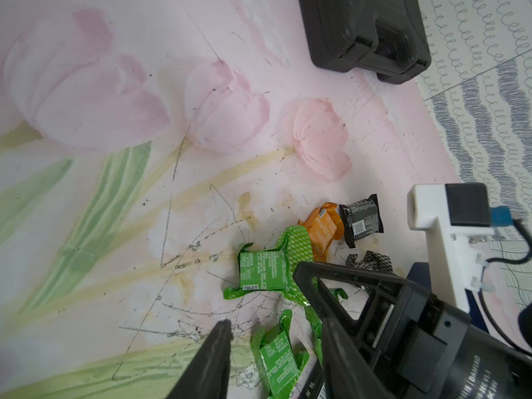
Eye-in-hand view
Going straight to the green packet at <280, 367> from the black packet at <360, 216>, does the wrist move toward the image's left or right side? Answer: left
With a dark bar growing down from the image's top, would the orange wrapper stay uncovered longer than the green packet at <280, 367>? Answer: no
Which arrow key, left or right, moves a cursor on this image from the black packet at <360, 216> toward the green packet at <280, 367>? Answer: left
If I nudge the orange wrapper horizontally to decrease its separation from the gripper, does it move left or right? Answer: left
